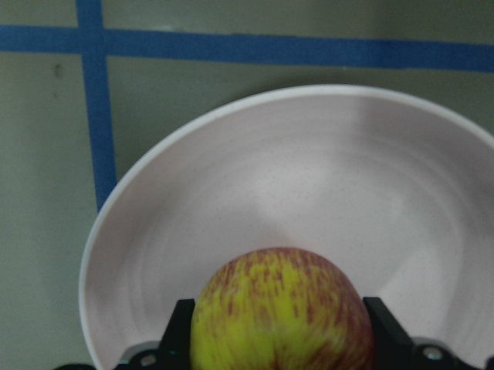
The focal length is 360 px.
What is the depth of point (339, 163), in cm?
15.0
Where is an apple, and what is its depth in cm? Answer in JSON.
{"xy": [279, 308], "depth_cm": 12.1}
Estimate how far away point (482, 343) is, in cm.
16.6
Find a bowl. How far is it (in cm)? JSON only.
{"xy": [371, 179], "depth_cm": 15.3}
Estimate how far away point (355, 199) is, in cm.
15.7
